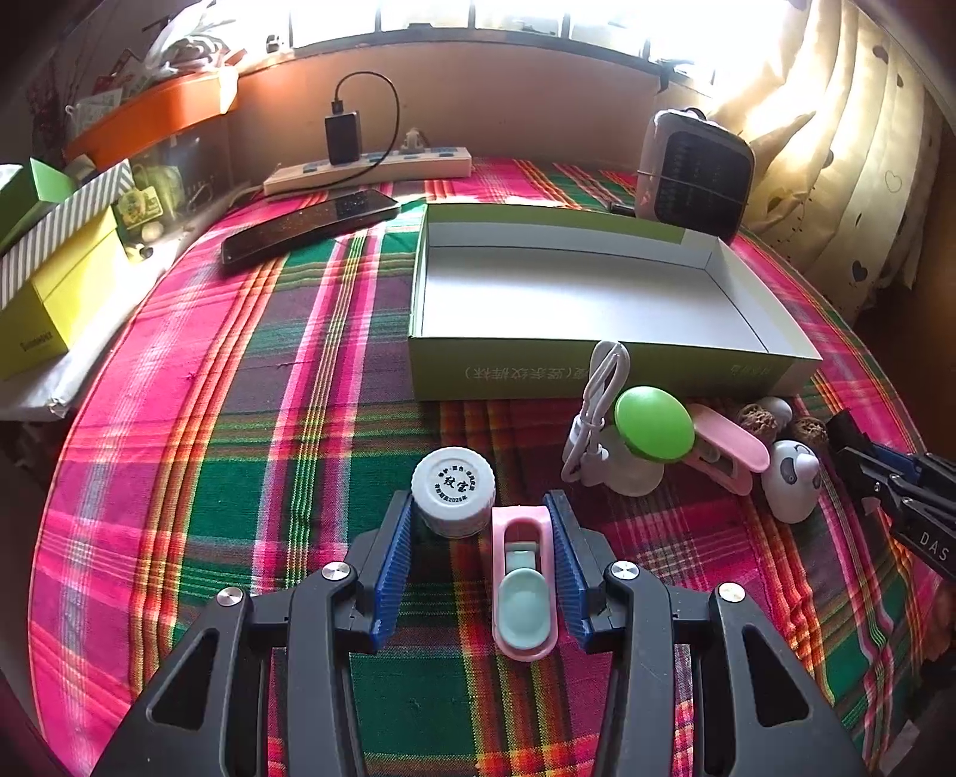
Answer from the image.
For reaching the power strip at (378, 174), does the green-topped mushroom toy at (655, 423) go up or down in the picture?
a. up b. down
Answer:
a
With the green-topped mushroom toy at (655, 423) as the goal, is the required motion of the power strip at (378, 174) to the left or to the right in the image?
a. left b. right
Answer:
b
If the gripper fingers can only open to 0.01 meters, is the white-capped bottle at (454, 491) too wide to fit between them?
a. No b. Yes
Answer:
b
Would you say the shallow green box at (533, 366) is farther from the viewer than the dark phone at (311, 225), or closer to the viewer?
a. closer b. farther
Answer:
a
In terms of the image's left and right, which way does the dark phone at (311, 225) go to reach the green-topped mushroom toy at (655, 423)?
a. right b. left
Answer:
a
For reaching the pink clip at (524, 583), does the power strip at (378, 174) go up or down in the picture?
a. up b. down
Answer:
b
The dark phone at (311, 225) is fixed in place; which horizontal direction should the shallow green box at (533, 366) be shifted to reach it?
a. left b. right
Answer:
a
